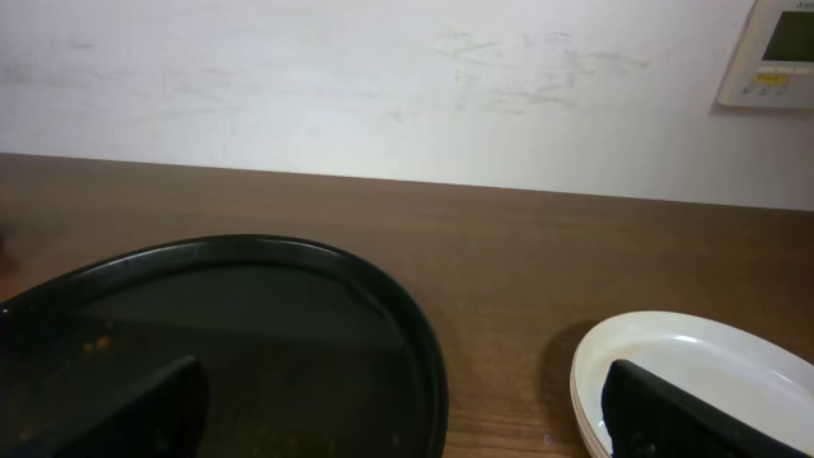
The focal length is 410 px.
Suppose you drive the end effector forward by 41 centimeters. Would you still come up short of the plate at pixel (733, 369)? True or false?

False.

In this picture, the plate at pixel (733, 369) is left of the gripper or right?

right

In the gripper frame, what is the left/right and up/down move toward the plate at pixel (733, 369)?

Right: 25.2 centimeters, then down: 15.8 centimeters.

